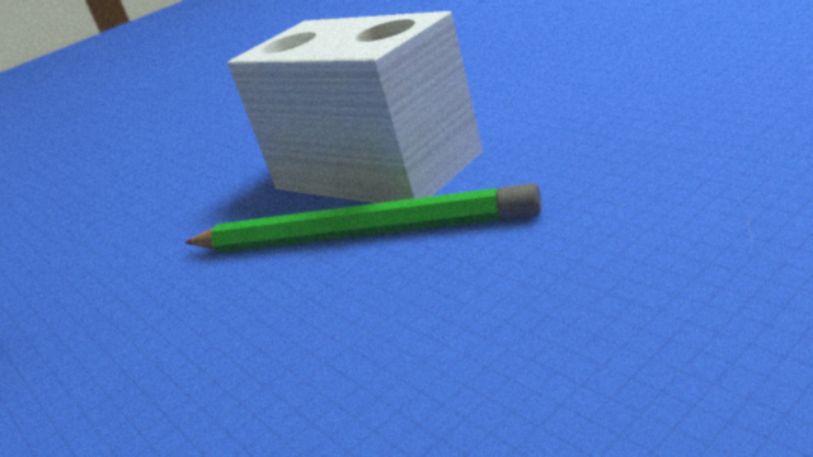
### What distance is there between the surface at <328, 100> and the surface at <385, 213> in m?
0.049 m

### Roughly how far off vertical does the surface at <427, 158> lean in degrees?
0 deg

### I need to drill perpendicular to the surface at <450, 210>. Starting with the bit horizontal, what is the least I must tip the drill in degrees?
29 deg

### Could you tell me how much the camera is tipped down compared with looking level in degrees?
29 deg

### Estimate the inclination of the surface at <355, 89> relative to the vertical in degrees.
0 deg

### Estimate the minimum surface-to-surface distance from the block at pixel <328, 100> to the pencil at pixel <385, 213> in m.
0.008 m

